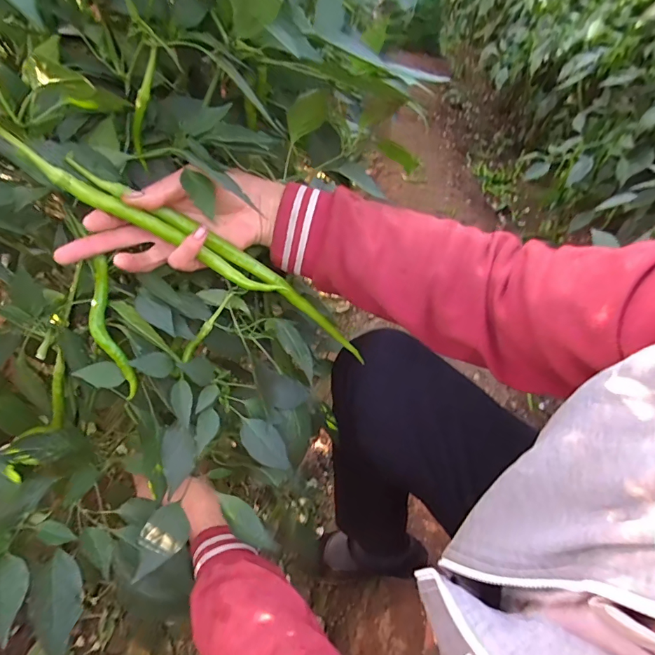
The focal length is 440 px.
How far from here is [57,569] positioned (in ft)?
1.105

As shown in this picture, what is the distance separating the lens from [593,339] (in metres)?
0.303

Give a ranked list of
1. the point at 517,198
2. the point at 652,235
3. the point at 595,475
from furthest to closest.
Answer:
the point at 517,198, the point at 652,235, the point at 595,475

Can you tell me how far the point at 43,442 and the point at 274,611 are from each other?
10.04 inches

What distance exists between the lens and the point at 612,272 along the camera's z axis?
30.1 centimetres

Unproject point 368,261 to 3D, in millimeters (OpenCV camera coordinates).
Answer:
(36, -59, 394)

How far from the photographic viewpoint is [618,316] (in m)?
0.290

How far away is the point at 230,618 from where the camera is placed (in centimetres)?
34.6

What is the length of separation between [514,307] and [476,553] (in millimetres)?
203

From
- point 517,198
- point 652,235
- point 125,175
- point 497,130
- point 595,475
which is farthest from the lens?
point 497,130

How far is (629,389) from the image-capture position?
0.856ft

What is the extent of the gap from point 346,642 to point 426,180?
1.579 meters

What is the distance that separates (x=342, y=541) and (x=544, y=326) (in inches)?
23.93

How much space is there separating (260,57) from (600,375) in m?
0.333

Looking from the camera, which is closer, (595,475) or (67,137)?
(595,475)

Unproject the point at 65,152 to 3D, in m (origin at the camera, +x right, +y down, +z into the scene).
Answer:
(-0.206, -0.137, 0.337)

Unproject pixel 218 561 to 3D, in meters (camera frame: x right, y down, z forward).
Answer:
(-0.098, 0.208, 0.381)

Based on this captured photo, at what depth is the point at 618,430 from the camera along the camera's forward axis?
0.872 feet

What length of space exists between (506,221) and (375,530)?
1477 mm

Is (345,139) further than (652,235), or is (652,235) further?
(652,235)

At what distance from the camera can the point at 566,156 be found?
1.087 m

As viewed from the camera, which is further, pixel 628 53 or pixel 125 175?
pixel 628 53

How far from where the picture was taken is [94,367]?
37.5 cm
